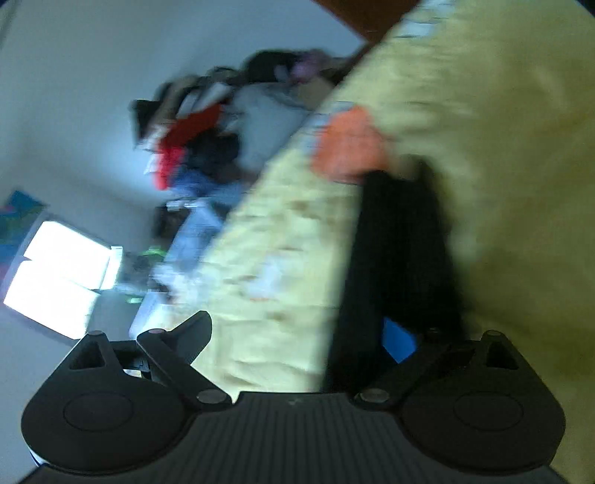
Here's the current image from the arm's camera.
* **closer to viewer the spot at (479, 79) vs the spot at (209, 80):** spot at (479, 79)
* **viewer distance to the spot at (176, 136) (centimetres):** 150.4
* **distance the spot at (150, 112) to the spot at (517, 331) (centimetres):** 219.9
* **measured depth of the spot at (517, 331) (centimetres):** 8.0
